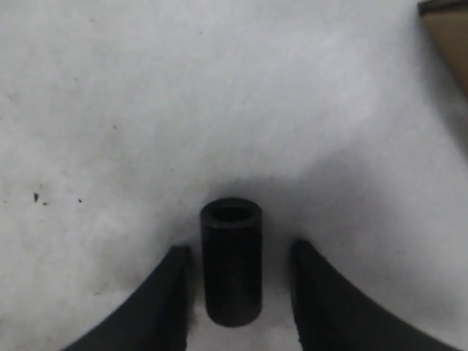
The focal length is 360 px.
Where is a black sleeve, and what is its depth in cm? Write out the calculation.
Position in the image: (232, 264)
Edge pixels: (231, 197), (231, 327)
Apparent span = 327 - 197 = 130 px
Real span ≈ 3.8 cm
Distance = focal length · real span / apparent span = 360 · 3.8 / 130 = 10.5 cm
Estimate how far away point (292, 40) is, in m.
0.091
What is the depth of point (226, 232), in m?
0.094
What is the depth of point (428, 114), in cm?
10.0
